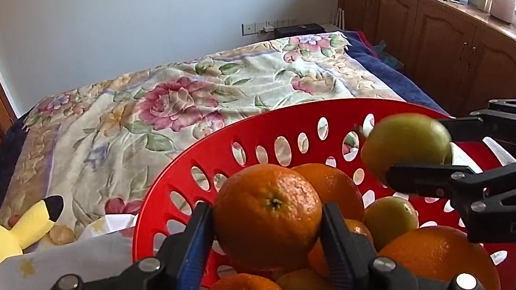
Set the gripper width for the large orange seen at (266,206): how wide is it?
4.2 centimetres.
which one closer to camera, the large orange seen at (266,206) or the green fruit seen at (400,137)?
The large orange.
